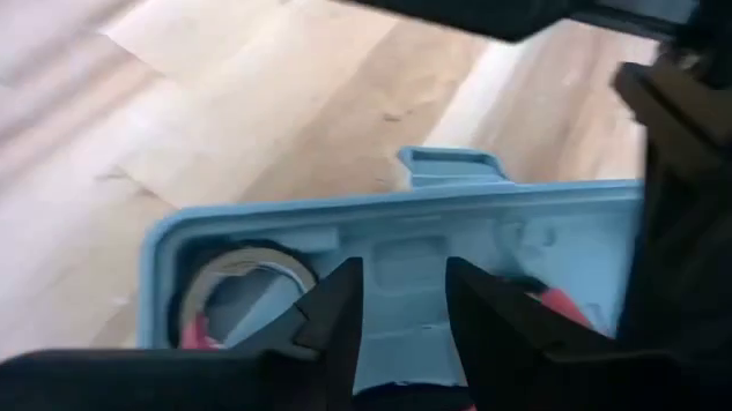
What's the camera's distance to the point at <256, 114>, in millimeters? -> Maybe 155 millimeters.
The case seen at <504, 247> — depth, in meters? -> Looks like 0.148 meters.
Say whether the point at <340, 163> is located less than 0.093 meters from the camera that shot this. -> No
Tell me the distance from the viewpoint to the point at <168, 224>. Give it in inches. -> The depth is 4.1 inches.
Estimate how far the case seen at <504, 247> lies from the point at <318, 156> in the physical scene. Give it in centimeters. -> They're about 8.4 centimeters apart.
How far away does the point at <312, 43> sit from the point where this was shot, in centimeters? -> Close to 17.4 centimeters.
